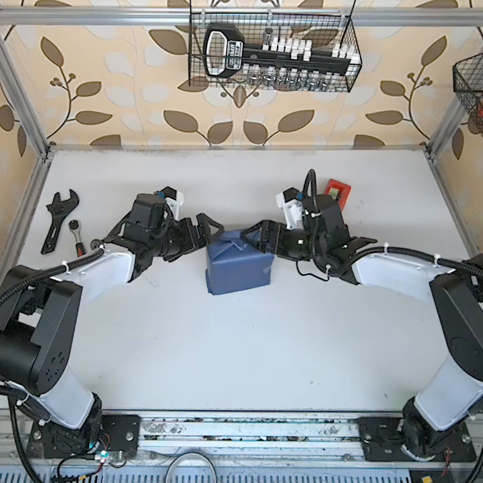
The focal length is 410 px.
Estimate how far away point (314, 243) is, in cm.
75.0
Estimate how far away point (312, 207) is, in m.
0.73
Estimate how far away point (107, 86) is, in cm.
110.2
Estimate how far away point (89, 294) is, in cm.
55.8
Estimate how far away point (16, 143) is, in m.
1.15
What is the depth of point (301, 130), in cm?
122.1
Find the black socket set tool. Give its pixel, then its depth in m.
(275, 62), 0.869 m
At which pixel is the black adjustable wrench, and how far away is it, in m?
(60, 207), 1.080 m
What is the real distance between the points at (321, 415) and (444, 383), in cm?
28.5
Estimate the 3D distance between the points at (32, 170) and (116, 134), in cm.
27.9
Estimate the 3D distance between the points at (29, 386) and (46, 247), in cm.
60.4
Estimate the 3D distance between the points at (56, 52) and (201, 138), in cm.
45.8
